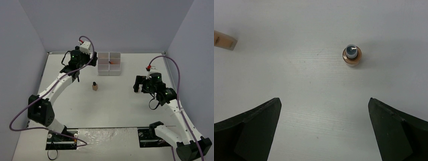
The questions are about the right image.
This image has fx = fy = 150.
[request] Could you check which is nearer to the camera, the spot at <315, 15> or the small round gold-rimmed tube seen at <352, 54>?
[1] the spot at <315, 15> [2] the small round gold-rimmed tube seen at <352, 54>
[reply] [2]
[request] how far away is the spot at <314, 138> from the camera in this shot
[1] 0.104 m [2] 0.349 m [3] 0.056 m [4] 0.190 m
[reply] [2]
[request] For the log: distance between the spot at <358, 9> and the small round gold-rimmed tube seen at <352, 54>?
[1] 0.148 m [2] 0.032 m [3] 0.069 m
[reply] [1]
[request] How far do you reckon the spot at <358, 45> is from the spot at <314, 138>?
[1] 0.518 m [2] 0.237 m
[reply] [2]
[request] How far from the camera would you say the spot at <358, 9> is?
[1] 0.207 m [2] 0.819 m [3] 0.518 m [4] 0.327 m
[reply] [4]
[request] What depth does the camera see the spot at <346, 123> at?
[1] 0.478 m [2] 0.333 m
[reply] [2]
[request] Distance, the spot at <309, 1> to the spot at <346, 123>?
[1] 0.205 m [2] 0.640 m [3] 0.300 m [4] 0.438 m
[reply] [3]
